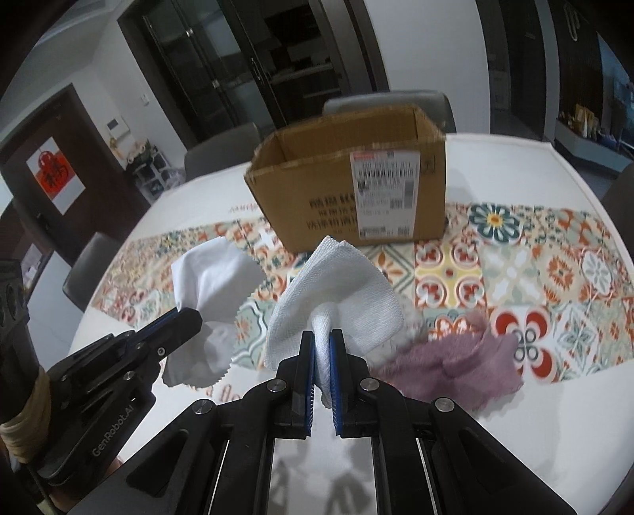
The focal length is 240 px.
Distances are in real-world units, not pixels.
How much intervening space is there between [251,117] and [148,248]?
2641 mm

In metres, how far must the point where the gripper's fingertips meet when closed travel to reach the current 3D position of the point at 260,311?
0.218

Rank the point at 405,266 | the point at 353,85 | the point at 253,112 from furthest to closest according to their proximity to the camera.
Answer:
the point at 253,112 > the point at 353,85 > the point at 405,266

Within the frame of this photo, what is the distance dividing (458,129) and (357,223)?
1322mm

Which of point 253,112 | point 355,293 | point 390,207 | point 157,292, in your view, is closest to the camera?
point 355,293

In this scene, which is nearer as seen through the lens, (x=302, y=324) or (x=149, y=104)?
(x=302, y=324)

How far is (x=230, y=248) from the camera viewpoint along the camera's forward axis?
0.178 m

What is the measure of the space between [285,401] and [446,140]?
0.621 meters

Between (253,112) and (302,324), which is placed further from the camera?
(253,112)

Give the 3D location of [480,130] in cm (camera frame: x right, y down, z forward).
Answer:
(93.4, -83.6, 101.7)

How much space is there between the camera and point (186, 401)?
0.893ft

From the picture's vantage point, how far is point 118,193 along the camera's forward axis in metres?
1.465

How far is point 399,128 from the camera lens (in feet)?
1.020

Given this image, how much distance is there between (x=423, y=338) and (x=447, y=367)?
0.042 meters

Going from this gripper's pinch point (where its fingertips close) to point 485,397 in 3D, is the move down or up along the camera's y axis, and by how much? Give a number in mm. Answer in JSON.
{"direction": "down", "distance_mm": 63}

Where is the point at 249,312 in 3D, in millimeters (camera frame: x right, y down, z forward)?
(-101, 56, 334)

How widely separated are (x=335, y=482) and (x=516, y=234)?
0.390m

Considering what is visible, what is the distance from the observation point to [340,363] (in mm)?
87

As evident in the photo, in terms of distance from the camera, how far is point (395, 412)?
6.3cm

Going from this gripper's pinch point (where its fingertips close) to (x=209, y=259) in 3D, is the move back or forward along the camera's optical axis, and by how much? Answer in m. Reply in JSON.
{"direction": "forward", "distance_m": 0.043}

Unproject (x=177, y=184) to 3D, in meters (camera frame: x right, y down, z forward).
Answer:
(-1.156, -0.720, 1.637)

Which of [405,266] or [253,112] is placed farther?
[253,112]

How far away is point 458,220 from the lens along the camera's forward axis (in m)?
0.320

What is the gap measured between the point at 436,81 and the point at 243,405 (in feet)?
4.829

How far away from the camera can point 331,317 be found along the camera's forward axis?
11.8cm

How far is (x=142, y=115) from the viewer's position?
4.205 ft

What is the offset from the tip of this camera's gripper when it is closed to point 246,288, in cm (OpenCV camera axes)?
(-5.6, -2.5, 4.8)
